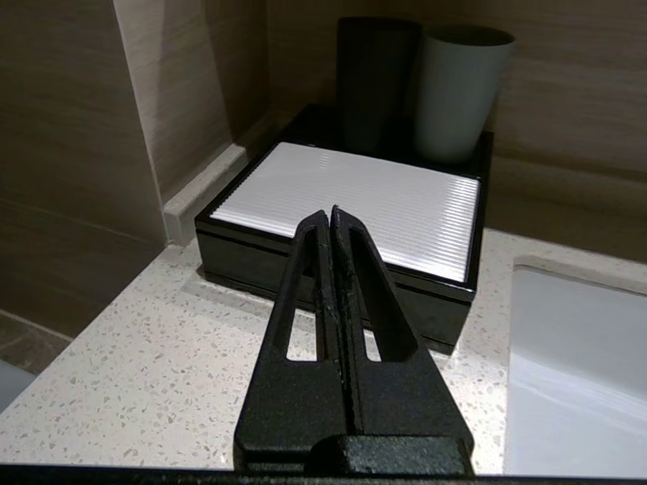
Which vertical edge of the frame is the closest one to the grey cup at x=468, y=49, left or right? -> Right
If the robot shifts sideways to the camera's right, does it go away from or toward the grey cup at x=468, y=49? -> Toward
